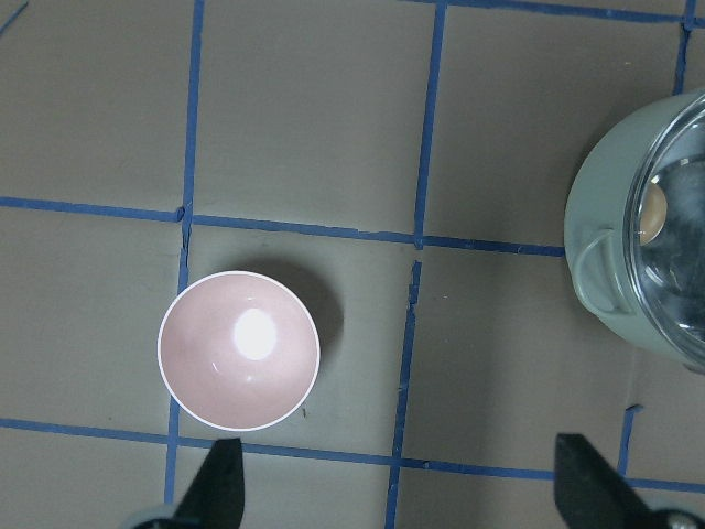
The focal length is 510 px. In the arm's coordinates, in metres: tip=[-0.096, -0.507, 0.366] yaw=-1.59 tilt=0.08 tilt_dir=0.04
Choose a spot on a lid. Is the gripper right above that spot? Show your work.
Lid: at (664, 226)
Going straight down, the gripper lands at: (372, 308)
Gap right in the picture ≈ 0.274 m
Gap up in the picture ≈ 0.077 m
Picture right, in the arm's axes = (cos(yaw), sin(yaw)) = (cos(-1.59), sin(-1.59)) = (-0.019, -1.000)
Picture up, in the arm's axes = (-sin(yaw), cos(yaw)) = (1.000, -0.019)
Move = gap right · picture right + gap up · picture up = 0.274 · (-0.019, -1.000) + 0.077 · (1.000, -0.019) = (0.072, -0.275) m
Target = tip + move = (-0.096, -0.507) + (0.072, -0.275) = (-0.024, -0.782) m
Distance to move = √(0.072² + (-0.275)²) = 0.284 m
Lined up (within 0.02 m)? 0.284 ≥ 0.02, so no
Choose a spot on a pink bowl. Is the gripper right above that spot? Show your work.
Pink bowl: at (238, 347)
Going straight down, the gripper lands at: (372, 308)
Gap right in the picture ≈ -0.139 m
Gap up in the picture ≈ -0.038 m
Picture right, in the arm's axes = (cos(yaw), sin(yaw)) = (cos(-1.59), sin(-1.59)) = (-0.019, -1.000)
Picture up, in the arm's axes = (-sin(yaw), cos(yaw)) = (1.000, -0.019)
Move = gap right · picture right + gap up · picture up = -0.139 · (-0.019, -1.000) + (-0.038) · (1.000, -0.019) = (-0.035, 0.140) m
Target = tip + move = (-0.096, -0.507) + (-0.035, 0.140) = (-0.131, -0.367) m
Distance to move = √((-0.035)² + 0.140²) = 0.144 m
Lined up (within 0.02 m)? 0.144 ≥ 0.02, so no
